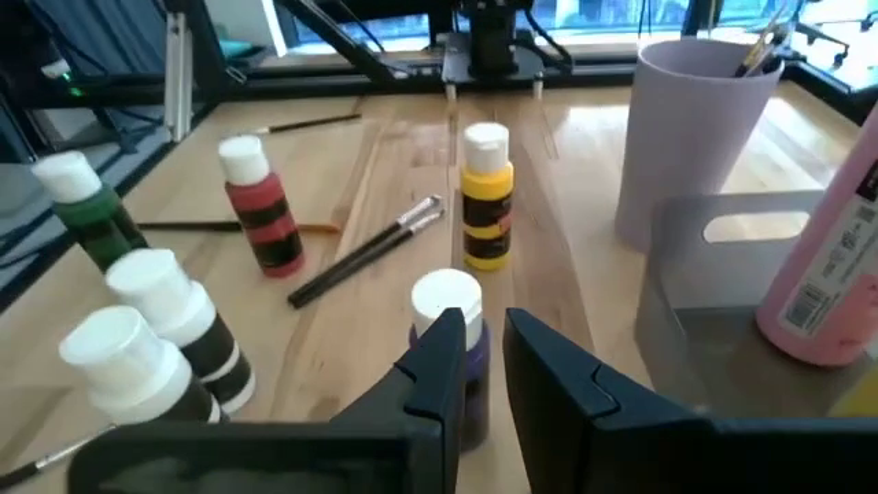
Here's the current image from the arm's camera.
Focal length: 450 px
**Is the yellow-labelled bottle at x=486, y=173 small enough across to fit a 1.5 cm opening?**
No

**Check the length of the yellow-labelled bottle at x=486, y=173.**
9.9 cm

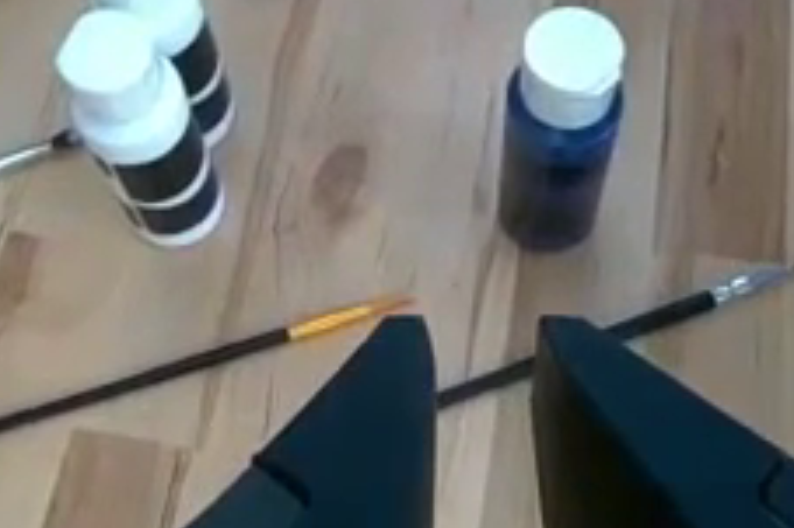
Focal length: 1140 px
**Is the small white-capped bottle at x=131, y=113 small enough across to fit a 5 cm opening?**
Yes

